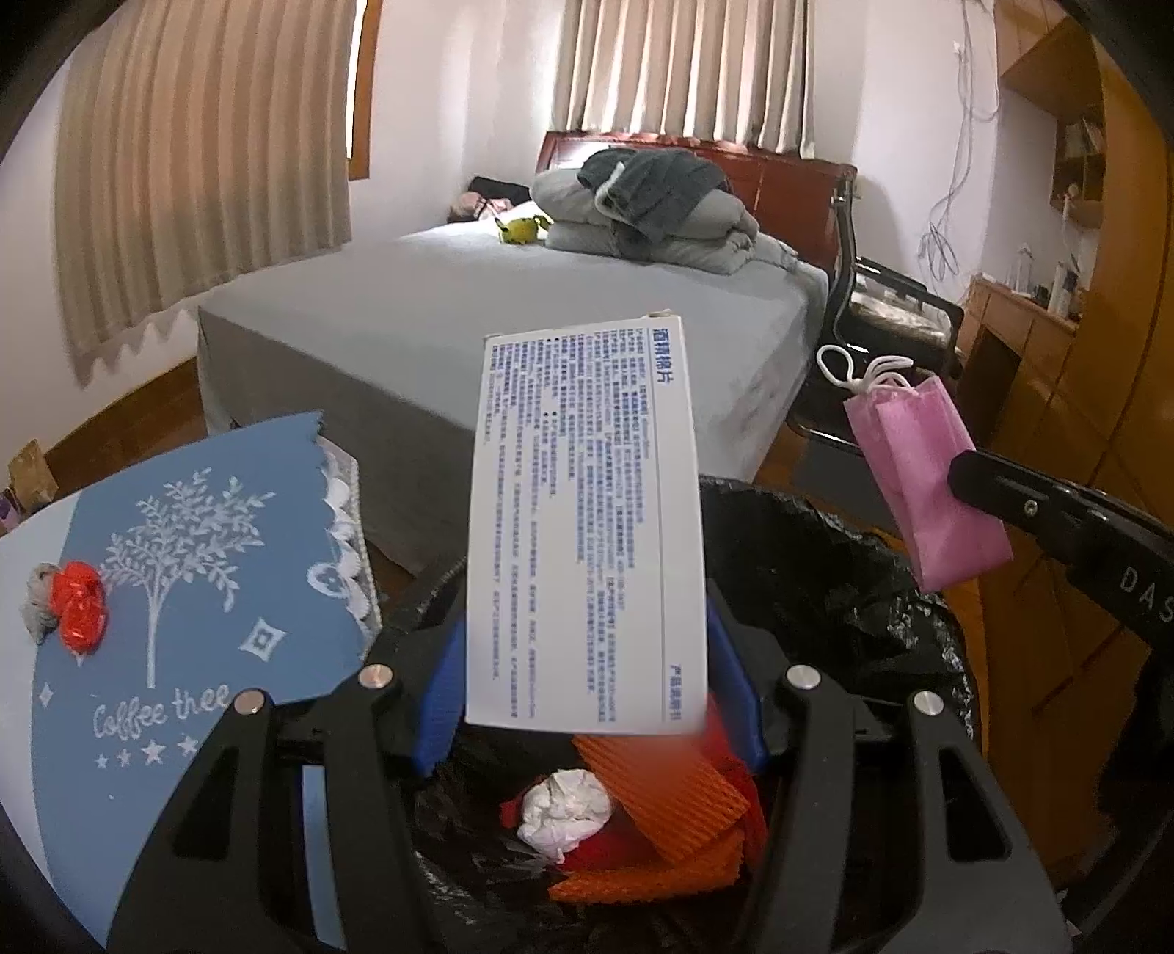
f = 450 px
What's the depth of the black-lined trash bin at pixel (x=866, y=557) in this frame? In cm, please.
26 centimeters
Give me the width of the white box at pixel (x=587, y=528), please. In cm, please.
5 centimeters
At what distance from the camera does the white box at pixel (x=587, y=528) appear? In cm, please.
10 centimeters
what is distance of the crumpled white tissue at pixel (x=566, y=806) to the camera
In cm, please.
23 centimeters
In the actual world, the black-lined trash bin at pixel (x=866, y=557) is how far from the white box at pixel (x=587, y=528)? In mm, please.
246 millimeters
